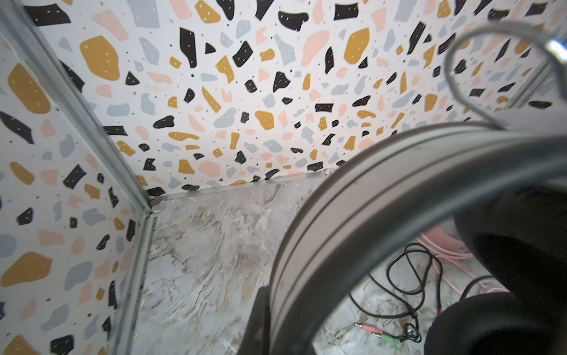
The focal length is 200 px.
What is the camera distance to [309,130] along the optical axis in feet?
1.853

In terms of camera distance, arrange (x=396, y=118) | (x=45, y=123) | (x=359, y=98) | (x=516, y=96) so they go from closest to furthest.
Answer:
1. (x=45, y=123)
2. (x=359, y=98)
3. (x=396, y=118)
4. (x=516, y=96)

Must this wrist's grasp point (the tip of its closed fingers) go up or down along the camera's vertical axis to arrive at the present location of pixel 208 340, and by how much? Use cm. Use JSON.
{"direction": "down", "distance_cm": 21.1}

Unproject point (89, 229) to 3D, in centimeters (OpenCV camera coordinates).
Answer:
(-37.5, 7.8, 39.1)

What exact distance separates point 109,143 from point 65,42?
0.175 m

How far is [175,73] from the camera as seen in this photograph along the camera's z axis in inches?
15.46

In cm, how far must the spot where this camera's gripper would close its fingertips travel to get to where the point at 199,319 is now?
37.8

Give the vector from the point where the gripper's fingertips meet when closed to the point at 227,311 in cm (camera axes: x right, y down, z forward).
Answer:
(-10.2, 17.9, 30.0)

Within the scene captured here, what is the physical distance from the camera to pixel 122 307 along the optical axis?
1.400 ft

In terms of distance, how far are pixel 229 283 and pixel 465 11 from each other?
770 millimetres

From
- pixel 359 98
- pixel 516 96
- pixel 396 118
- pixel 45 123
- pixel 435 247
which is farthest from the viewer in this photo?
pixel 516 96

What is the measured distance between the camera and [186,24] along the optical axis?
0.348 metres

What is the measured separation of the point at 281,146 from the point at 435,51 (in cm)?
44.3

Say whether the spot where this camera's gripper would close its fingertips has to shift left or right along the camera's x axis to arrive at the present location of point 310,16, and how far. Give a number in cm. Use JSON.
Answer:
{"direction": "right", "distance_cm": 6.1}

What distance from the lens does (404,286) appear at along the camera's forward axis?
432mm

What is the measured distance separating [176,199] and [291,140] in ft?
1.191

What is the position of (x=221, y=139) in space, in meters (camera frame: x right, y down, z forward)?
(-0.153, -0.114, 0.517)

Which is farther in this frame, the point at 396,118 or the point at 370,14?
the point at 396,118

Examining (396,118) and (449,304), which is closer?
(449,304)

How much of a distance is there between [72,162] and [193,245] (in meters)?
0.275

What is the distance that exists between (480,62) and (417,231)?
788mm

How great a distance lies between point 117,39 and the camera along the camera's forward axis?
33.9cm

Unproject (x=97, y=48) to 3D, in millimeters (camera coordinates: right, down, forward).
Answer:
(-311, -220, 340)

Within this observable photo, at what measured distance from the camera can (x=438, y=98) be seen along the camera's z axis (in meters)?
0.598

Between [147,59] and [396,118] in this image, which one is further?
[396,118]

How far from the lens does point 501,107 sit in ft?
2.241

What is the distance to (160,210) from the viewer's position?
1.772 ft
